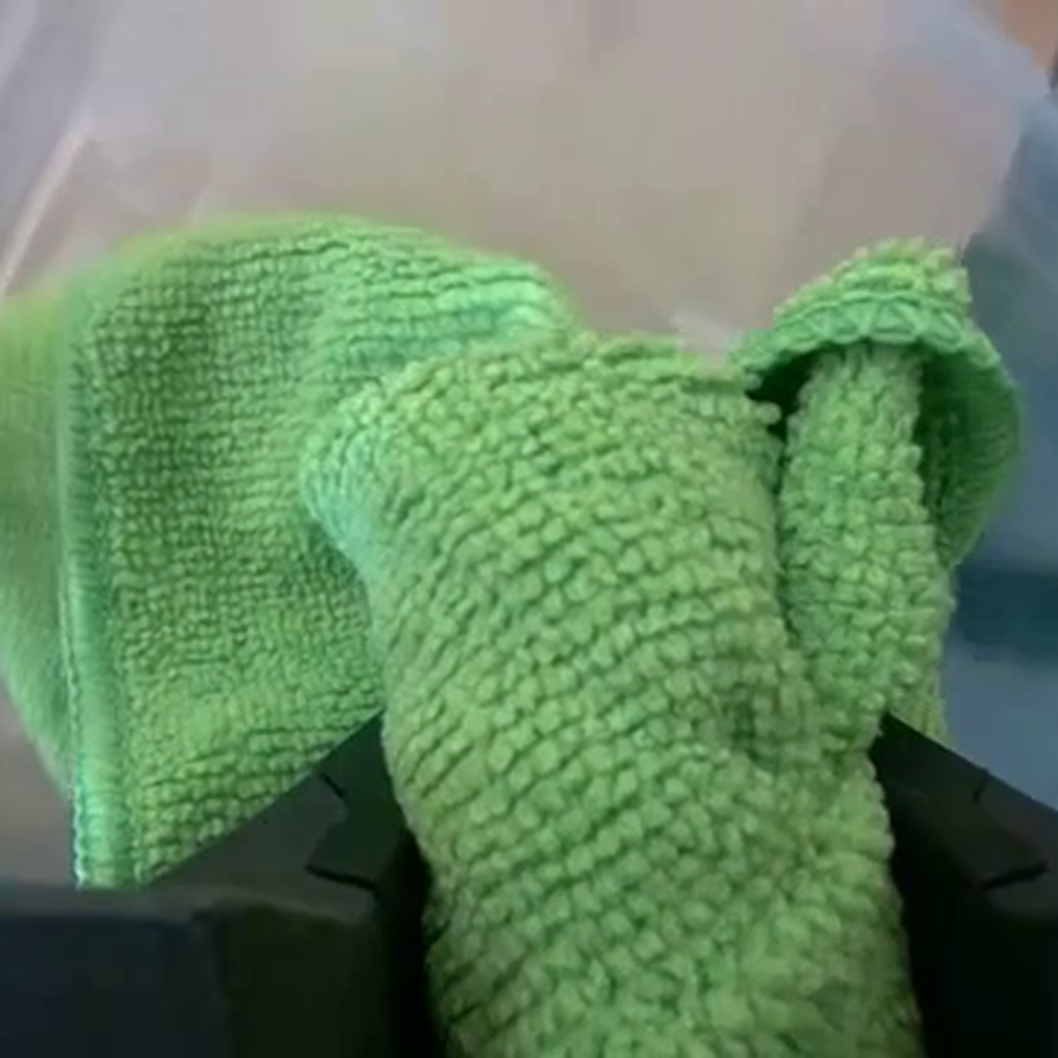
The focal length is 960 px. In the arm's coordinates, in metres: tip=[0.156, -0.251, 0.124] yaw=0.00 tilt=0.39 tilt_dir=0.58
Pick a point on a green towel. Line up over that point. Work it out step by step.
Green towel: pixel (624, 589)
Where the gripper would land: (409, 542)
Offset right in the picture ~ -0.015 m (measured in the arm's xy plane; from this camera angle, the point appears right of the landing spot)
Offset up in the picture ~ 0.020 m (measured in the arm's xy plane; from this camera angle, the point appears below the landing spot)
Picture right, in the arm's axes = (cos(yaw), sin(yaw)) = (cos(0.00), sin(0.00)) = (1.000, 0.000)
Picture up, in the arm's axes = (-sin(yaw), cos(yaw)) = (0.000, 1.000)
Move = offset right * picture right + offset up * picture up = -0.015 * (1.000, 0.000) + 0.020 * (0.000, 1.000) = (-0.015, 0.020) m
New position = tip + move = (0.156, -0.251) + (-0.015, 0.020) = (0.141, -0.231) m
Length of the move = sqrt((-0.015)**2 + 0.020**2) = 0.025 m
Lined up to begin with (within 0.02 m)? 0.025 >= 0.02, so no
